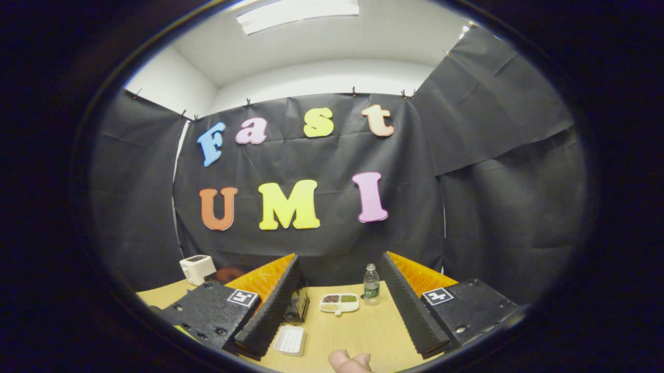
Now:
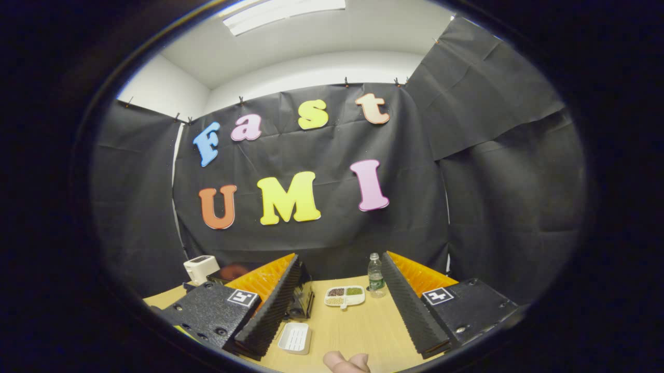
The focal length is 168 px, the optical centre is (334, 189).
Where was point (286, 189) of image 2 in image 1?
[287, 196]
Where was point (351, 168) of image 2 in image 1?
[354, 179]
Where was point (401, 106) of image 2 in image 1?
[406, 120]
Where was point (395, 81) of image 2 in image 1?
[402, 93]
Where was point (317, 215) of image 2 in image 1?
[316, 224]
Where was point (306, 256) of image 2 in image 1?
[303, 262]
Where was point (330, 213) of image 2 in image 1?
[329, 222]
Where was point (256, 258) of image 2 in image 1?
[253, 262]
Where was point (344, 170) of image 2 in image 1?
[346, 181]
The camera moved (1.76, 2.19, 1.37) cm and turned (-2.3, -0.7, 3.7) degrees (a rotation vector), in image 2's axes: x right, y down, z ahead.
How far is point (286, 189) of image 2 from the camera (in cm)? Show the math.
In image 1: (287, 196)
Lens distortion: small
Corrected for the turn = (287, 196) rotated by (2.3, 0.7, -3.7) degrees = (290, 192)
Disparity in x = 290 - 286 = 4 px, too small to triangulate
Depth by eye ≈ 91.6 cm
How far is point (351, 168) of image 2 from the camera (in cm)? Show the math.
In image 1: (354, 179)
Lens distortion: small
Corrected for the turn = (354, 179) rotated by (2.3, 0.7, -3.7) degrees = (355, 171)
Disparity in x = 355 - 351 = 4 px, too small to triangulate
Depth by eye ≈ 89.7 cm
